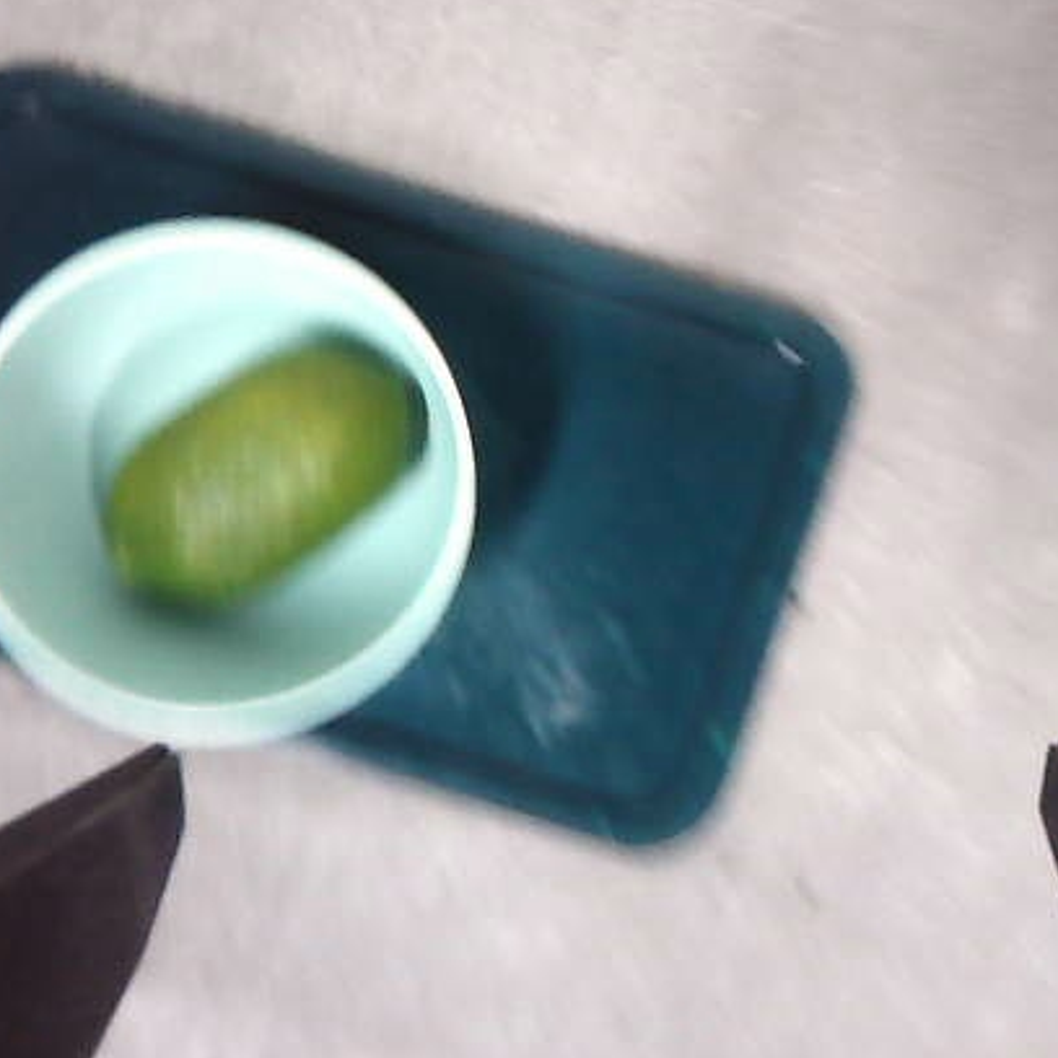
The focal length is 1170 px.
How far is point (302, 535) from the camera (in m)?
0.29
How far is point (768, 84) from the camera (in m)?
0.34
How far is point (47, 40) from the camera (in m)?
0.33
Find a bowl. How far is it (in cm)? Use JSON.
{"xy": [19, 623], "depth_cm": 27.4}
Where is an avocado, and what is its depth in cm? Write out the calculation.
Pixel: (258, 473)
Edge pixels: (120, 574), (397, 369)
Apparent size = √((397 - 120)² + (574 - 369)²) = 345 px
Real size ≈ 8.7 cm
Depth = focal length × real size / apparent size = 1170 × 8.7 / 345 = 29.5 cm
